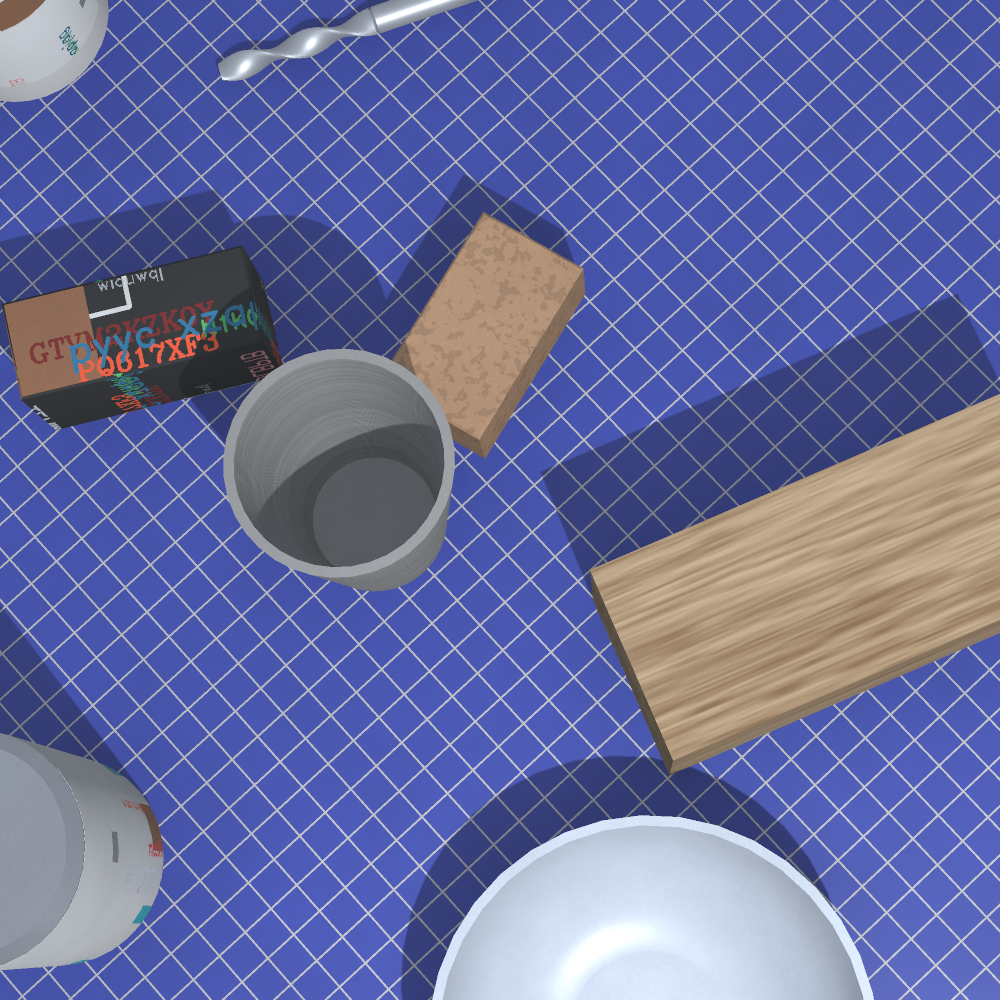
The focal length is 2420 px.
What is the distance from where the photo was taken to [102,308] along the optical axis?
759 mm

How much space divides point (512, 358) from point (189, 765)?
168 mm

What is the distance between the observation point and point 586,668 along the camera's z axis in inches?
30.71

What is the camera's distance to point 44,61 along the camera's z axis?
31.41 inches

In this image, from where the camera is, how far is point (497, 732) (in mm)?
778

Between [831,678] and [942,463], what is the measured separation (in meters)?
0.072

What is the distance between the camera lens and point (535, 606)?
78.4cm

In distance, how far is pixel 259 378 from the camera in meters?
0.799

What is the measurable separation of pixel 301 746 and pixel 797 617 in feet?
0.570

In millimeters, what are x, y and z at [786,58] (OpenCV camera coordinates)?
(96, -148, 812)

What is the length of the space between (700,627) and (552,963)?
0.127 metres

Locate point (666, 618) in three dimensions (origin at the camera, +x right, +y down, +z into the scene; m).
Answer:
(0.049, 0.035, 0.709)

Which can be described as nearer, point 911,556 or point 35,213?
point 911,556

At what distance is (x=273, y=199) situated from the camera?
81.3 centimetres

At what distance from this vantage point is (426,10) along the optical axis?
0.813 meters

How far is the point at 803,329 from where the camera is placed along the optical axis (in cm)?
79.5

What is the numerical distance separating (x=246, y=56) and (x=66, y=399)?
13.6 cm

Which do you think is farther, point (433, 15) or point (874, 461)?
point (433, 15)

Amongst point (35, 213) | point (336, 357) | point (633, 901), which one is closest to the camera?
point (336, 357)

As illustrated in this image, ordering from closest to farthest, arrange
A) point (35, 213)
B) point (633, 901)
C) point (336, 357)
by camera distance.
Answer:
point (336, 357) → point (633, 901) → point (35, 213)

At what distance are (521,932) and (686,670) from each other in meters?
0.107

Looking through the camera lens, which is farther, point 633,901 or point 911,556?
point 633,901

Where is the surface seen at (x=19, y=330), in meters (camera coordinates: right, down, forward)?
(-0.151, -0.053, 0.760)
